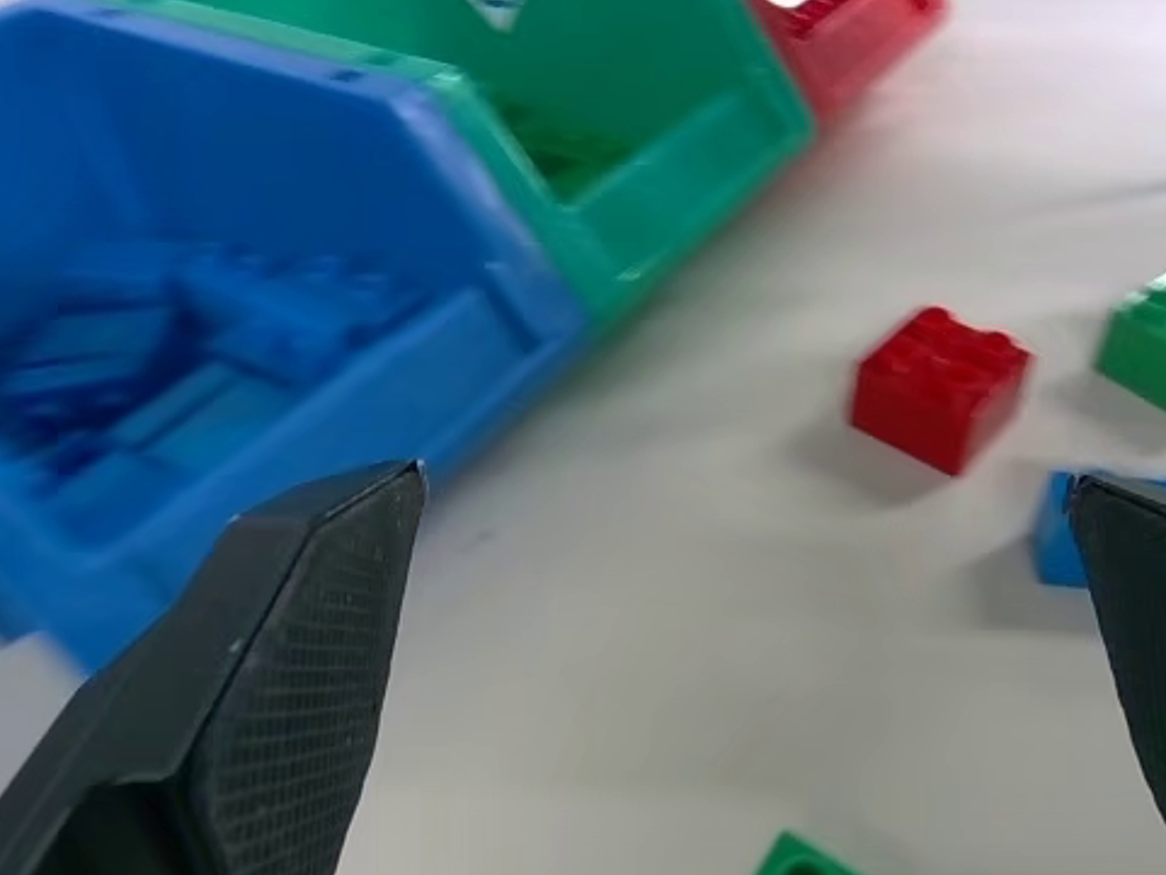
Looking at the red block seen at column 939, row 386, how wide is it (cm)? 3.6 centimetres.
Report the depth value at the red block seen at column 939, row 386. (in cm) 22.1 centimetres.
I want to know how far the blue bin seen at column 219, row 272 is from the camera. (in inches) 9.6 inches.
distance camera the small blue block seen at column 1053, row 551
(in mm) 200 millimetres.
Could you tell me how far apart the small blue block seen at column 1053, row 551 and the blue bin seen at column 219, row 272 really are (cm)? 21.3 centimetres.
